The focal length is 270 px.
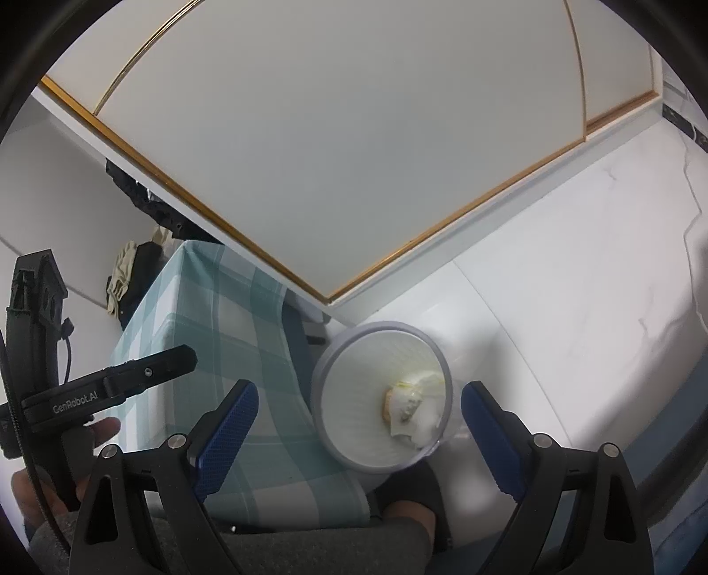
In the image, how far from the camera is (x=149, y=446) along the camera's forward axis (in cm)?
21.3

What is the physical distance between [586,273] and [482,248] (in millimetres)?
251

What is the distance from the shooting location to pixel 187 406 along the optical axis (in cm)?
23.0

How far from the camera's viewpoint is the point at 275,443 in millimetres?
299

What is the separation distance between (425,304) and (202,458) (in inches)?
22.37

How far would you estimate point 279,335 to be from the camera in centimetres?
47.9

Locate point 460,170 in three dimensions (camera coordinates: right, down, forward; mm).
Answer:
(178, -241, 417)

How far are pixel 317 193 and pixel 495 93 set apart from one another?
345 millimetres

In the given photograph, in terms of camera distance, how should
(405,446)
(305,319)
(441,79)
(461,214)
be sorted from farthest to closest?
(305,319)
(461,214)
(405,446)
(441,79)

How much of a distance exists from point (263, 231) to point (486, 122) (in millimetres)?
413

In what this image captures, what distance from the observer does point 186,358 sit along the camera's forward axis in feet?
0.481

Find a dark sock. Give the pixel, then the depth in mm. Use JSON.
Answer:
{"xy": [412, 491], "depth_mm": 378}

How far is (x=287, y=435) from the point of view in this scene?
0.327 m

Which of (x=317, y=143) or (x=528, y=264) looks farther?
(x=528, y=264)

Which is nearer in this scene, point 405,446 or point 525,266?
point 405,446

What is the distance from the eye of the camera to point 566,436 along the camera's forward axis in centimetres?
33.8

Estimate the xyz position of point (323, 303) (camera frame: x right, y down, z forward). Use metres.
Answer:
(-0.075, -0.007, 0.559)

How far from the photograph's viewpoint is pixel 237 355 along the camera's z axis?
0.347 m
